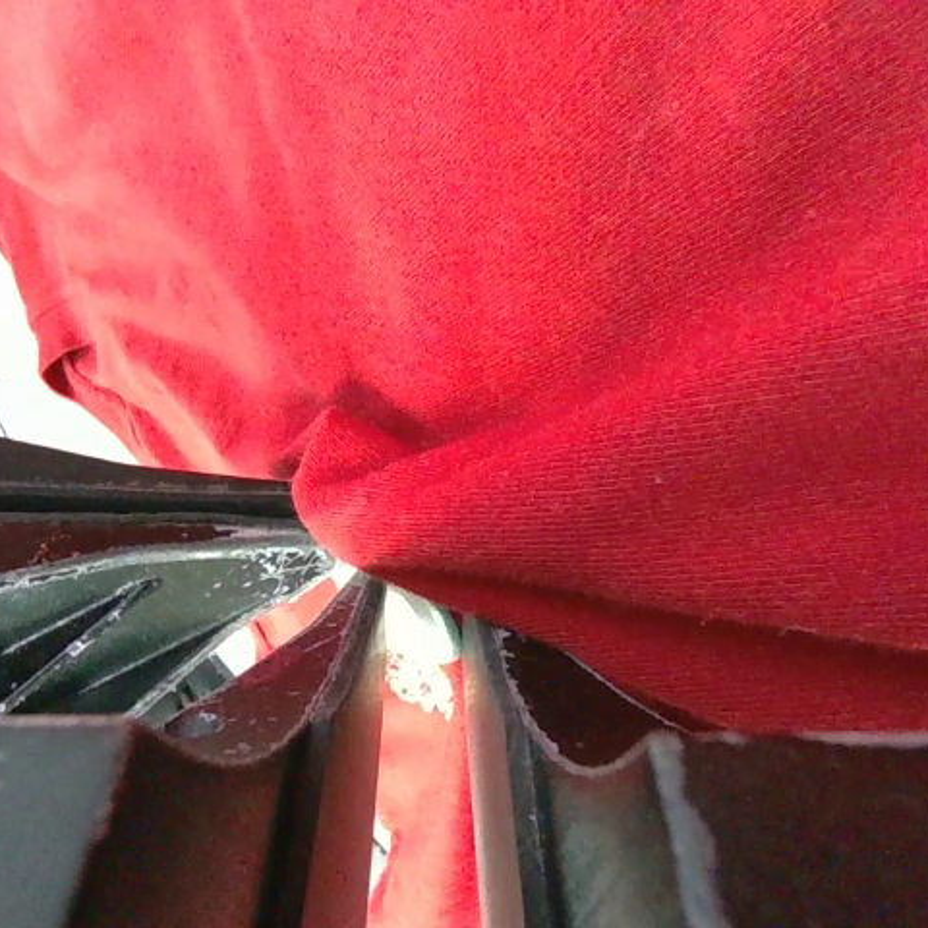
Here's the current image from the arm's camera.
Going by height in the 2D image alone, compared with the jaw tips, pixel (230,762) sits lower.
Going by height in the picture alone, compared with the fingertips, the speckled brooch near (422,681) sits lower.
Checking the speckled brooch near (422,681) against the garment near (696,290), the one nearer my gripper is the speckled brooch.
